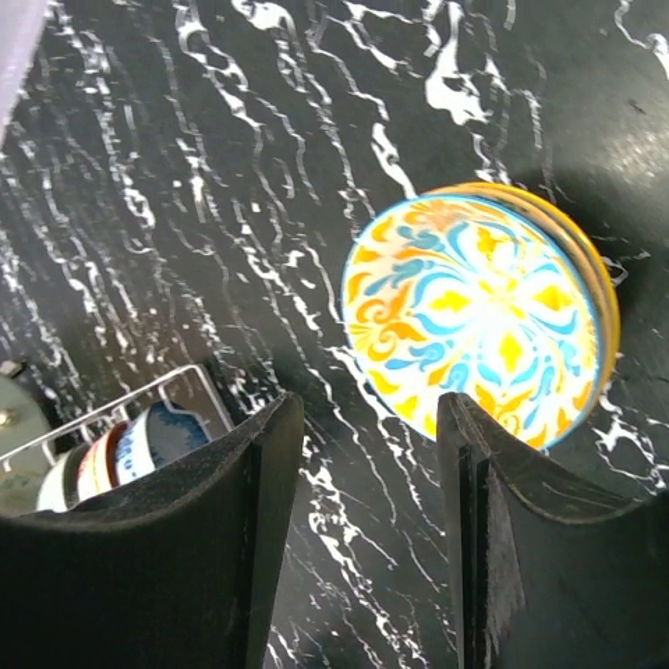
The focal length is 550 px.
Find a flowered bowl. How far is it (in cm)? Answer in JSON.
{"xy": [464, 300], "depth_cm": 27.6}
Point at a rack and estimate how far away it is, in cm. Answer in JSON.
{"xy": [186, 386], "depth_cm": 52.1}
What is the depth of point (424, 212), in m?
0.223
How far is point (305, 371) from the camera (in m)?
0.416
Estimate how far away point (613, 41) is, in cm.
23.6
